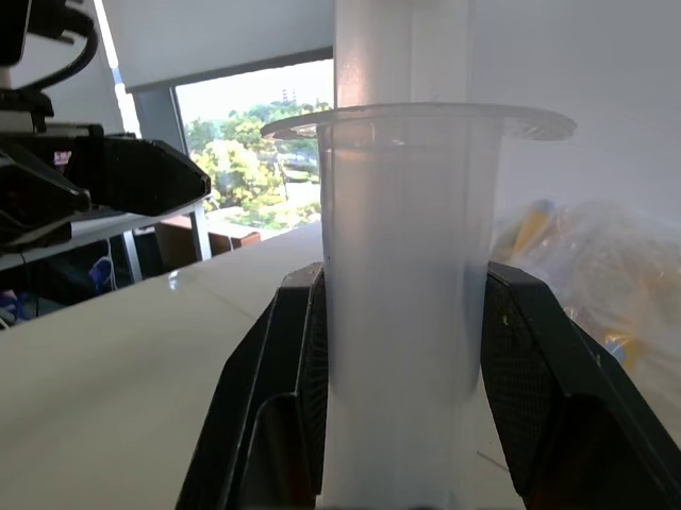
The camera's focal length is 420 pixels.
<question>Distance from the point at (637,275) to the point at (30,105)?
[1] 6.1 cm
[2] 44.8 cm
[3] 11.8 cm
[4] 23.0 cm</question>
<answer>[2] 44.8 cm</answer>
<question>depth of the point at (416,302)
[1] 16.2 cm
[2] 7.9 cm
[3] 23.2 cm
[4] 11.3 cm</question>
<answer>[2] 7.9 cm</answer>
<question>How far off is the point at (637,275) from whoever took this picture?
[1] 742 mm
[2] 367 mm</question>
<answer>[2] 367 mm</answer>
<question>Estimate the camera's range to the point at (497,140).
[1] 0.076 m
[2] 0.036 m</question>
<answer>[1] 0.076 m</answer>
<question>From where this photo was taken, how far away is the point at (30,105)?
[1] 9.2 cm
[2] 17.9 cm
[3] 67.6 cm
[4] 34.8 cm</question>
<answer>[2] 17.9 cm</answer>
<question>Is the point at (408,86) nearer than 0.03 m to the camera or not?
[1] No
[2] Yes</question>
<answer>[1] No</answer>
